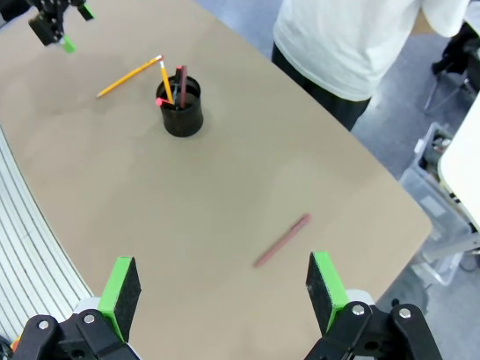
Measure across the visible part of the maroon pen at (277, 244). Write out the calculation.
Real span ≈ 14.2 cm
Opposite edges: (254, 267), (310, 214)
Span in the image = √((310 − 254)² + (267 − 214)²) = 77 px
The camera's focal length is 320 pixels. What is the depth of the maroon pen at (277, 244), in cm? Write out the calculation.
Depth = focal length × real span ÷ span in the image = 320 × 14.2 ÷ 77 = 59.0 cm
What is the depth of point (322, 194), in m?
0.594
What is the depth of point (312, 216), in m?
0.580
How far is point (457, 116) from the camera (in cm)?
172.1
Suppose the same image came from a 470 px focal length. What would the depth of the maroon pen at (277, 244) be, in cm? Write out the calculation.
Depth = focal length × real span ÷ span in the image = 470 × 14.2 ÷ 77 = 86.7 cm
